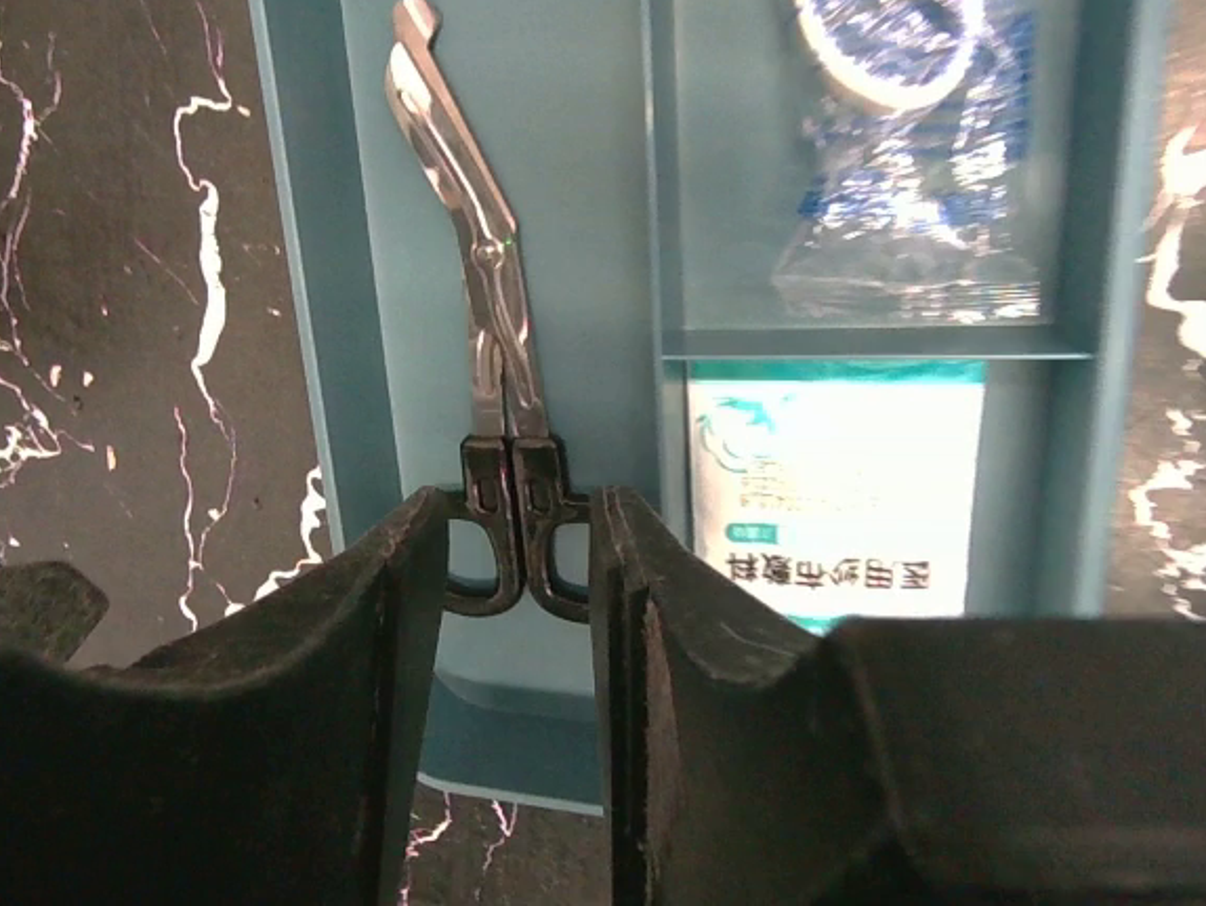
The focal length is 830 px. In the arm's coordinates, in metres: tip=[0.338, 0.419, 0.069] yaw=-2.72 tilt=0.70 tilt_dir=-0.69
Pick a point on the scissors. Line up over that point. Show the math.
Scissors: pixel (515, 495)
Where the gripper would land: (593, 430)
Offset right in the image ≈ -0.018 m
Offset up in the image ≈ -0.017 m
Image right, in the arm's axes = (cos(yaw), sin(yaw)) = (cos(-2.72), sin(-2.72)) = (-0.912, -0.409)
Image up, in the arm's axes = (-sin(yaw), cos(yaw)) = (0.409, -0.912)
Move = offset right × image right + offset up × image up = -0.018 × (-0.912, -0.409) + (-0.017) × (0.409, -0.912) = (0.009, 0.023) m
Goal = tip + move = (0.338, 0.419) + (0.009, 0.023) = (0.347, 0.442) m
Length of the move = √(0.009² + 0.023²) = 0.025 m
Lined up to begin with (within 0.02 m)? 0.025 ≥ 0.02, so no
